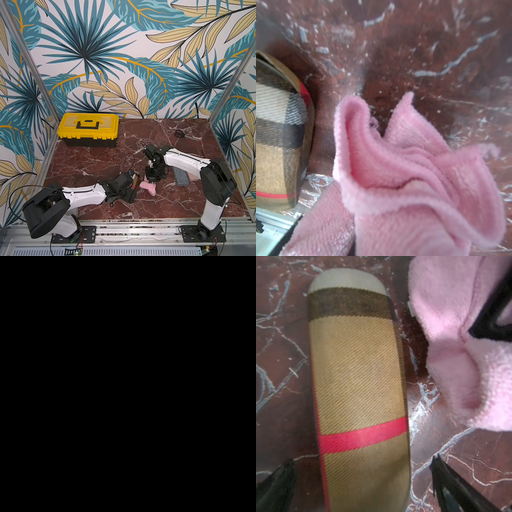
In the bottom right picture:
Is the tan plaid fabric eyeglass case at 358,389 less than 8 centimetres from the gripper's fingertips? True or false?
true
